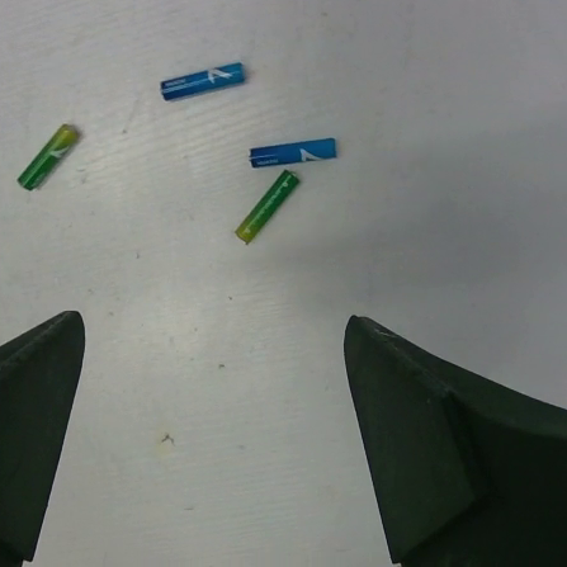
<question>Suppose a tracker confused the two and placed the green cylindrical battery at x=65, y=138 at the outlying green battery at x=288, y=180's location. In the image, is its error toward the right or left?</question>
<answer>Right.</answer>
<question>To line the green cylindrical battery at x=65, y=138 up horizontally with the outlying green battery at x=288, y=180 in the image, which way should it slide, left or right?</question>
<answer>Right.</answer>
